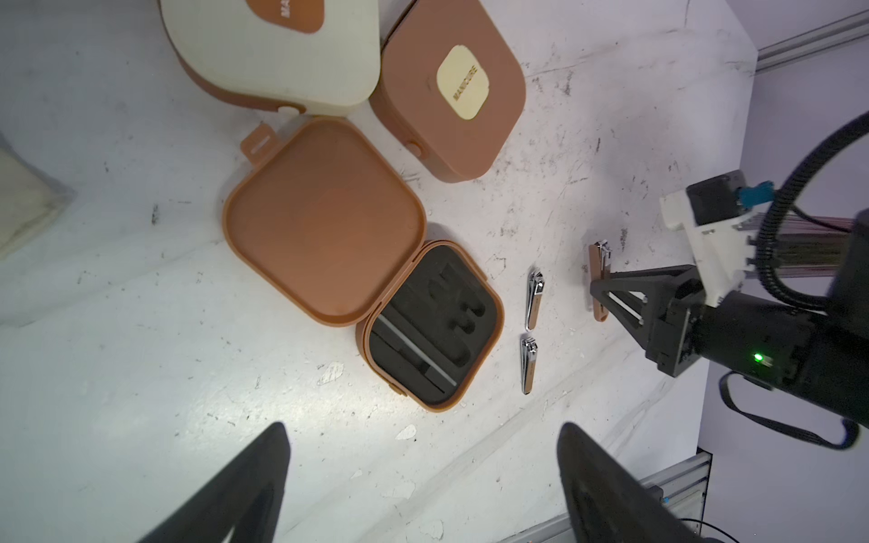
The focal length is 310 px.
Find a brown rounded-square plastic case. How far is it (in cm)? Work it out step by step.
Position in the image: (324, 217)
Endpoints: (241, 144), (487, 355)
Apparent span = √((487 − 241)² + (355 − 144)²) = 324 px
Actual span ≈ 22.9 cm
Distance from the camera = focal length × actual span / apparent span = 310 × 22.9 / 324 = 21.9 cm
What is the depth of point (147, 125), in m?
0.159
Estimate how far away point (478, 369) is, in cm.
26.3
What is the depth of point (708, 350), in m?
0.255
